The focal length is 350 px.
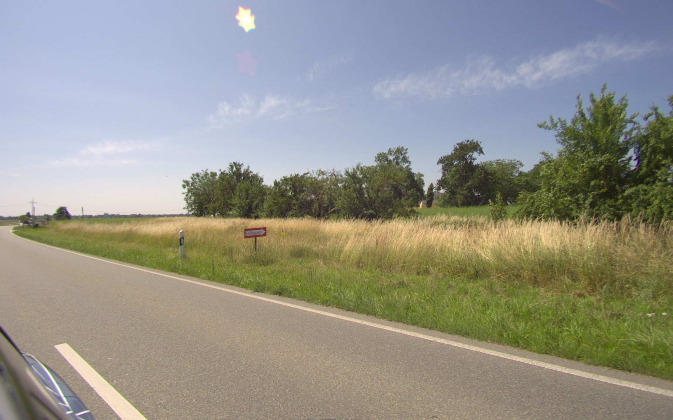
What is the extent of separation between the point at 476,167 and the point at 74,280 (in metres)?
61.4

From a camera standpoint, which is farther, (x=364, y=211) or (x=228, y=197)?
(x=228, y=197)

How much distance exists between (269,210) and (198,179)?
28494 millimetres

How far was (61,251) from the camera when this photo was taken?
54.9 ft

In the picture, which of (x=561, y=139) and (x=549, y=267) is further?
(x=561, y=139)

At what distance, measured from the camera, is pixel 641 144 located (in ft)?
36.5

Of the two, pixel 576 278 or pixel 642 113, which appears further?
pixel 642 113

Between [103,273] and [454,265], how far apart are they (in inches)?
355

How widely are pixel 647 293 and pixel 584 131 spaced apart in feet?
27.9

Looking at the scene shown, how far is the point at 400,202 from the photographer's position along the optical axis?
76.3 feet

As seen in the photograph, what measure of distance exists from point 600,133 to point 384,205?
1160 cm

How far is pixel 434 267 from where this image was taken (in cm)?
811

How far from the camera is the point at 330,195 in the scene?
24964 mm

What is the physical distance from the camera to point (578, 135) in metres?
12.0

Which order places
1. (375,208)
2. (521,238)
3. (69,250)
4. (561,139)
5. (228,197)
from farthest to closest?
(228,197) → (375,208) → (69,250) → (561,139) → (521,238)

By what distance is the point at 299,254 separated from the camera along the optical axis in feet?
43.2

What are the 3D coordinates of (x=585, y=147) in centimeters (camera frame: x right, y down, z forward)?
(909, -212, 1248)

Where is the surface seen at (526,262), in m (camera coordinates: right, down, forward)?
(4.09, 1.10, 7.33)

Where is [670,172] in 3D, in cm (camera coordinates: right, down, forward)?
(1022, -106, 1054)

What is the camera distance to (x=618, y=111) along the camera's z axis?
11671 mm

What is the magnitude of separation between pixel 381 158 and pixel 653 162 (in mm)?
66634

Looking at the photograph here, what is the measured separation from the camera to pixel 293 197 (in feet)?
99.9

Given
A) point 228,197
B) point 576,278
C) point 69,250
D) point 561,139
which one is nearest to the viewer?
point 576,278
